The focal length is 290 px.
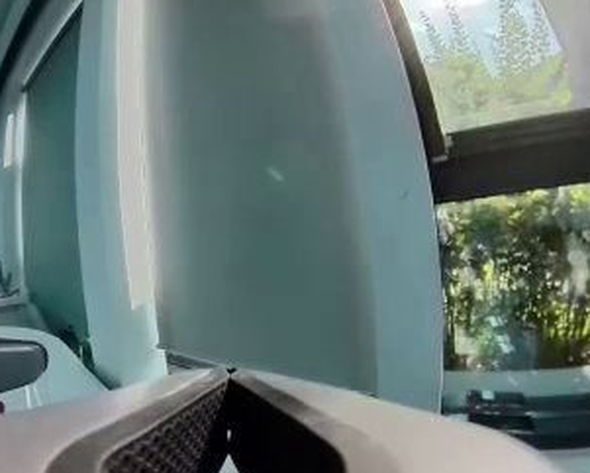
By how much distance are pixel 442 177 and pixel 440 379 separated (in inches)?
18.34

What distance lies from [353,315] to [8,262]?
2250mm

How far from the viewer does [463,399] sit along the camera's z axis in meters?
0.672

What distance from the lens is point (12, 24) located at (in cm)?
112.9

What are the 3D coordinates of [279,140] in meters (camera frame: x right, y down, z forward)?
(-0.033, -0.228, 0.684)

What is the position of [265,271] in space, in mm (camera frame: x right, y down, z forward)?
(-70, 86, 716)

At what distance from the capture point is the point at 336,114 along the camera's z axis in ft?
2.038

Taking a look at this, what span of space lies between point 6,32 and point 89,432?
2604 millimetres

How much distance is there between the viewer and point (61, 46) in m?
1.269

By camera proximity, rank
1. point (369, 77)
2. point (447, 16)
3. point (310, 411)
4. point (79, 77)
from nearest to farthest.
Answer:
point (310, 411) < point (369, 77) < point (447, 16) < point (79, 77)

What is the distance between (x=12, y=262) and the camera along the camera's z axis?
4.856 feet

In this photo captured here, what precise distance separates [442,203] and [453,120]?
0.626 ft

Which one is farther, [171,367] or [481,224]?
[171,367]

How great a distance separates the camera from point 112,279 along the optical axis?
0.806m

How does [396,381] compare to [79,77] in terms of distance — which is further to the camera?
[79,77]

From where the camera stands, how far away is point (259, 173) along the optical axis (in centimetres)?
71.3

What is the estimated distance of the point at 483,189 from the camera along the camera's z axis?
2.130 ft

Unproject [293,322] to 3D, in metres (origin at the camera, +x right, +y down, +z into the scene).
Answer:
(-0.001, 0.203, 0.689)

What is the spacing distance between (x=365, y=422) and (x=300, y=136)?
64.8cm

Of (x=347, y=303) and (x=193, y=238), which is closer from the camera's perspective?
(x=347, y=303)

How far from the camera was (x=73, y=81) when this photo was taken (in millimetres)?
1162

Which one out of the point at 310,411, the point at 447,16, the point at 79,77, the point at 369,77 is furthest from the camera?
the point at 79,77

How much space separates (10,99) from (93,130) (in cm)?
185.5
